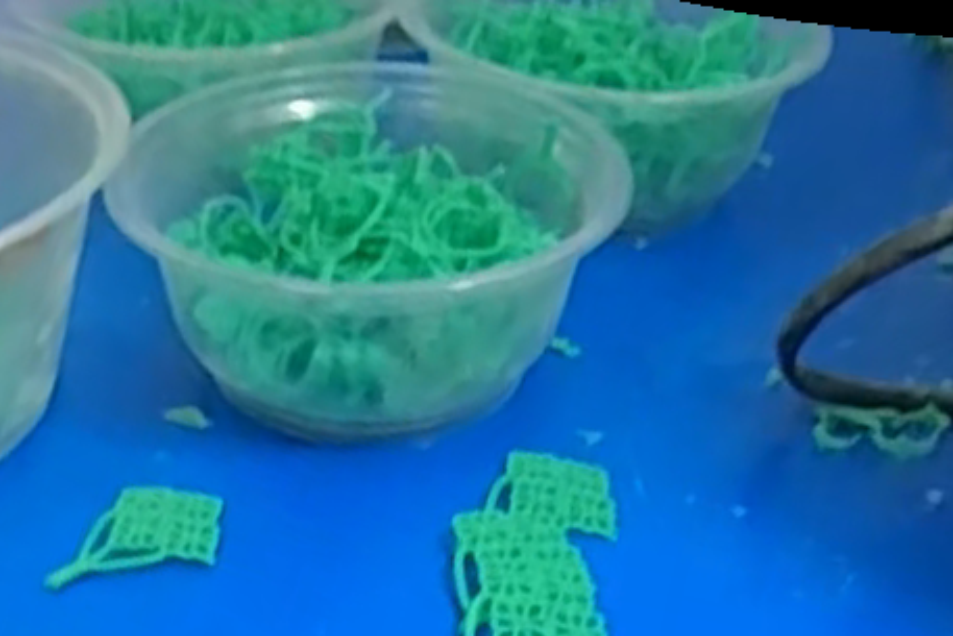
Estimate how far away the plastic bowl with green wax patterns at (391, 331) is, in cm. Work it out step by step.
Opposite edges: (101, 191), (631, 191)
True span ≈ 14.8 cm
Span in pixels = 631 - 101 = 530 px
Focal length ≈ 1480 px
Depth = focal length · true span / span in pixels = 1480 · 14.8 / 530 = 41.3 cm
